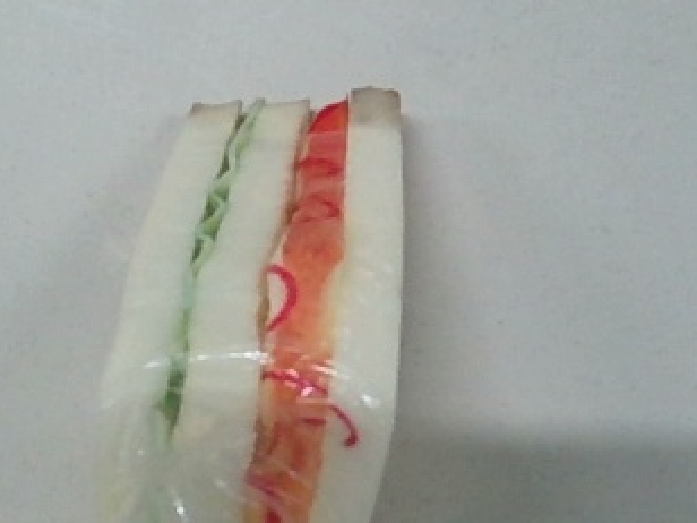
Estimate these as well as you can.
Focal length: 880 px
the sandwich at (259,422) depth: 13.4 cm
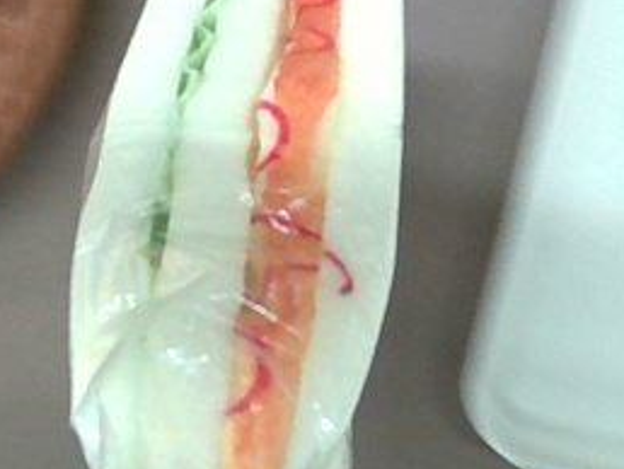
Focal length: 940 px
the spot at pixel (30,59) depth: 31.6 cm
